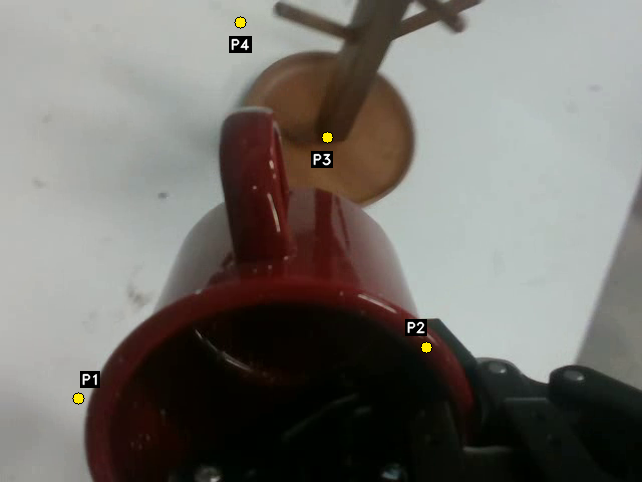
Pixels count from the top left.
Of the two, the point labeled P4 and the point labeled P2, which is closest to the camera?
The point labeled P2.
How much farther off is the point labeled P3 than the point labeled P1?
About 8.6 cm.
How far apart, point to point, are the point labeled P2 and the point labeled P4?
About 48.0 cm.
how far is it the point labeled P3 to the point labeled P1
About 26.9 cm.
